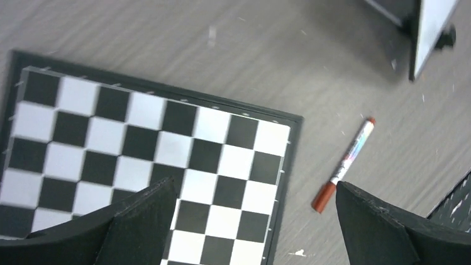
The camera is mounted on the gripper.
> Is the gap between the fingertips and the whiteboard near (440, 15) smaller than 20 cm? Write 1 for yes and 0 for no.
0
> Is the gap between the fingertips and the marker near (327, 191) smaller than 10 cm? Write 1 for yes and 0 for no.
0
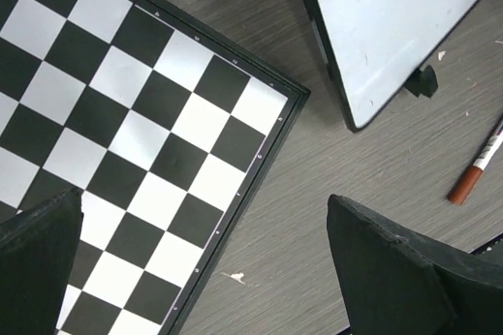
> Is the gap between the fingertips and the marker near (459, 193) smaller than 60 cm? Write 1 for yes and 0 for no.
1
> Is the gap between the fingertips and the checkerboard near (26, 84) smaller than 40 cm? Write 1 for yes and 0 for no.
1
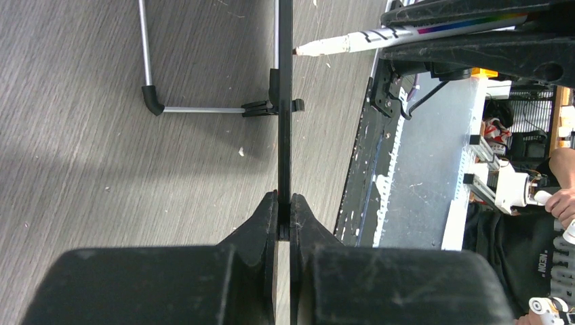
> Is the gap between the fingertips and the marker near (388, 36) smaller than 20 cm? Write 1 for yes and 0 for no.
1
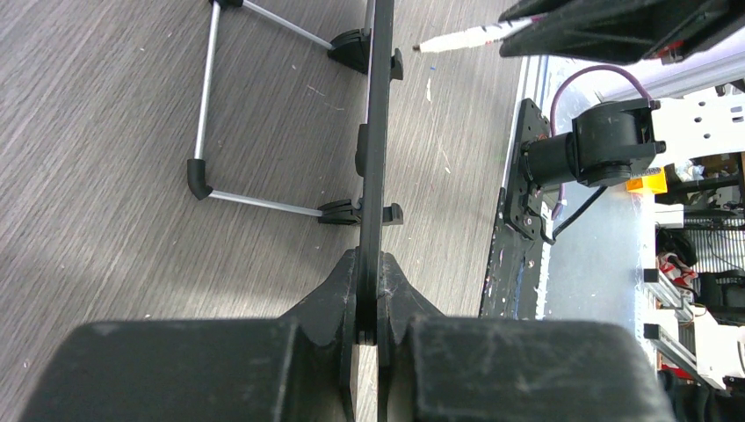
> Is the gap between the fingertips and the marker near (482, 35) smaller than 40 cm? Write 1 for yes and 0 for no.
1
